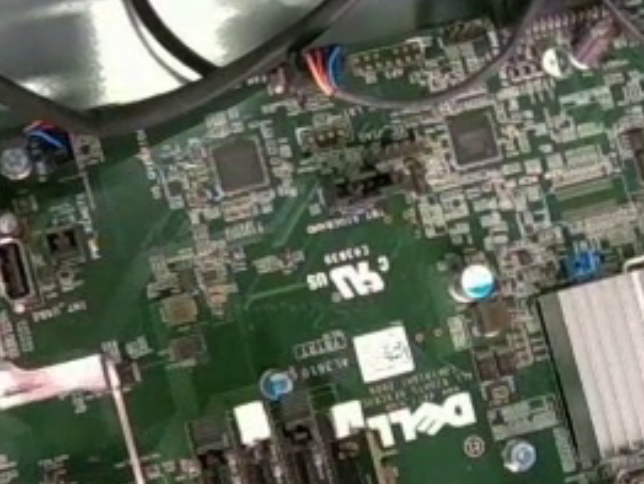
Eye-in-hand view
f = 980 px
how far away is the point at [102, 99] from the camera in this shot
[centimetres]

25.1 cm.

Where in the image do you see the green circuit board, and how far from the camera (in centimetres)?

[455, 283], 24.4 cm

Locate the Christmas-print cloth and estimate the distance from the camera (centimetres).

I don't see any Christmas-print cloth in this image.

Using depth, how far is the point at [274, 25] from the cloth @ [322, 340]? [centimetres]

This photo doesn't show any cloth.

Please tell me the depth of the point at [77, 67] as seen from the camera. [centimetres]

Looks like 25.2 cm.

